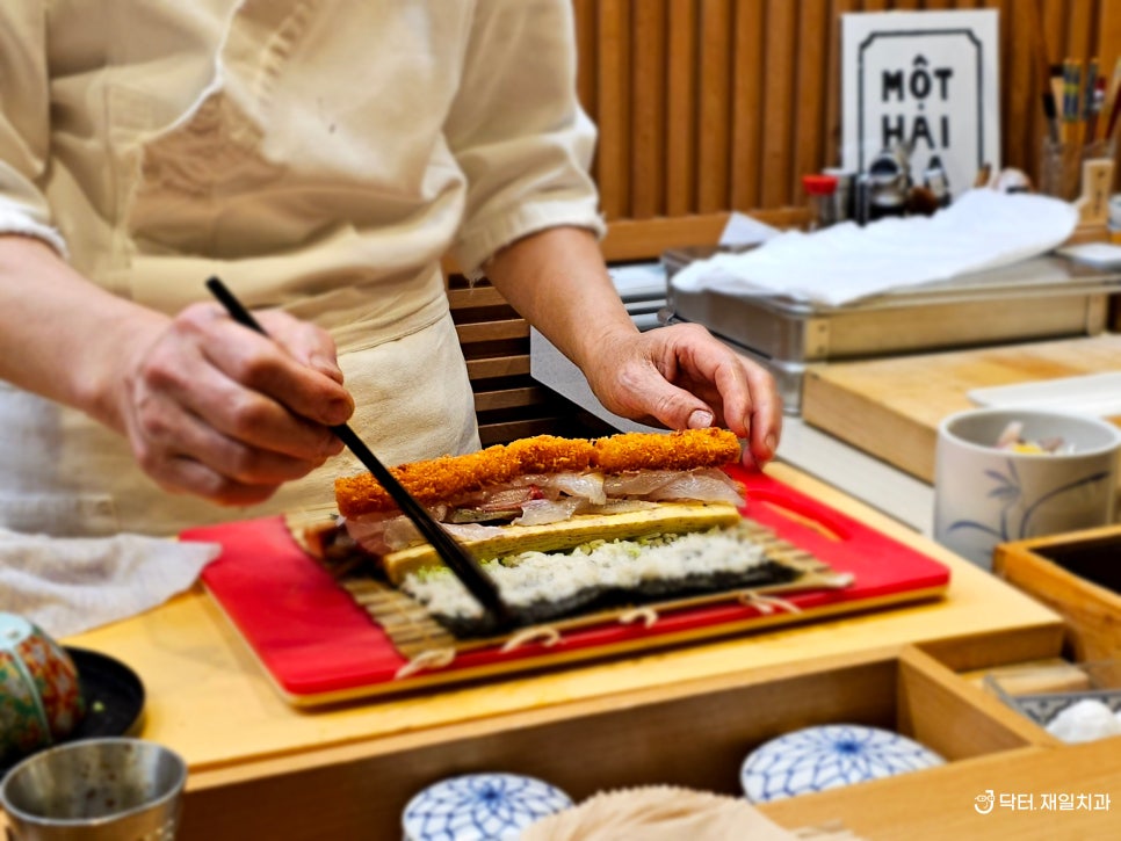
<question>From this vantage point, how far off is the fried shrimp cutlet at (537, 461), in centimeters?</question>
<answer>119.5 cm, roughly.</answer>
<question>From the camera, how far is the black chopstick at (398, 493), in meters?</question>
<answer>1.120 m or so.</answer>
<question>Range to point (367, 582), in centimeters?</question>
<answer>119.5 cm or so.</answer>
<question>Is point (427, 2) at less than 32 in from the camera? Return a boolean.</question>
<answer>False</answer>
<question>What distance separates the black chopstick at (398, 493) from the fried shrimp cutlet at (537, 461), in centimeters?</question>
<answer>Estimated: 10.7 cm.</answer>
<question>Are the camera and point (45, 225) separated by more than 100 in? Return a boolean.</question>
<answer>False</answer>
